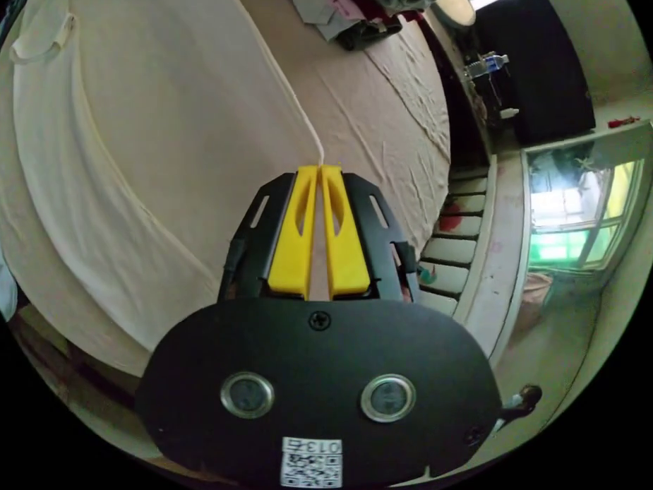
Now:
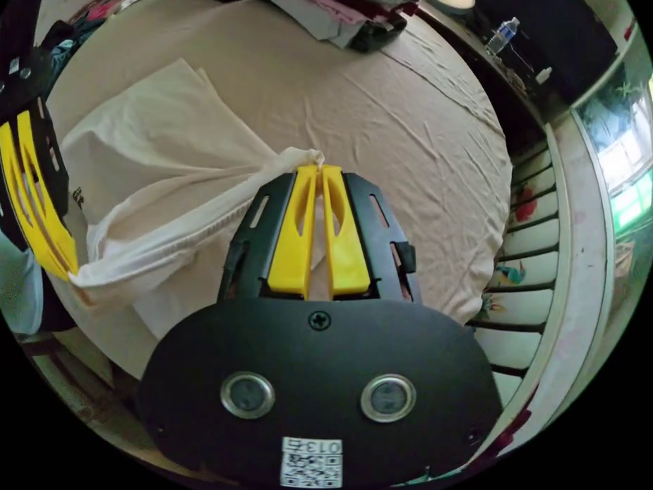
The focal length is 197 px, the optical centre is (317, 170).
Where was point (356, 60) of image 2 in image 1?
[337, 58]
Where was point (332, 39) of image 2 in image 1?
[320, 26]
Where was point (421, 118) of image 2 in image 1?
[381, 136]
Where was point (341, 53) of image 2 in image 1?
[324, 45]
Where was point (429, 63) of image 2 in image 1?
[407, 74]
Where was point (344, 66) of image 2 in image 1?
[323, 63]
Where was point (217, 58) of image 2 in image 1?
[183, 22]
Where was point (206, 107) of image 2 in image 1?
[161, 91]
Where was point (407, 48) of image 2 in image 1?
[392, 53]
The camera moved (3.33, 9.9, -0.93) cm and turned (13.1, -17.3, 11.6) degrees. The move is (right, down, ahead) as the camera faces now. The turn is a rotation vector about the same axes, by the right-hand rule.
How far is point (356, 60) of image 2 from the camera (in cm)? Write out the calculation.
Match in image 1: (337, 58)
Lens distortion: too large to triangulate
Depth ≈ 46.4 cm
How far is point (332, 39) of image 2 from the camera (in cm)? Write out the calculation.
Match in image 1: (320, 26)
Lens distortion: too large to triangulate
Depth ≈ 46.3 cm
